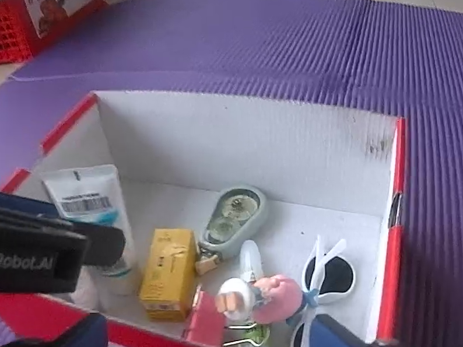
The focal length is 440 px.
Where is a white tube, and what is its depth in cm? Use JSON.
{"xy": [87, 195], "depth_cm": 28.6}
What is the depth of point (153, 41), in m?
0.747
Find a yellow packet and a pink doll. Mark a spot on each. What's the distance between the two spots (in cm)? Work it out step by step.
Yellow packet: at (168, 274), depth ~ 32.3 cm
Pink doll: at (262, 291), depth ~ 27.0 cm
Offset in the image plane ~ 6.4 cm
Depth offset = 32.3 - 27.0 = 5.3 cm
Straight-line distance = sqrt(offset in the image plane**2 + depth offset**2) = sqrt(6.4**2 + 5.3**2) = 8.3 cm
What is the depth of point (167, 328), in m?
0.323
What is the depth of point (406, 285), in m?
0.325
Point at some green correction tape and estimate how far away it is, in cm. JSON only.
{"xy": [235, 213], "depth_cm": 38.0}
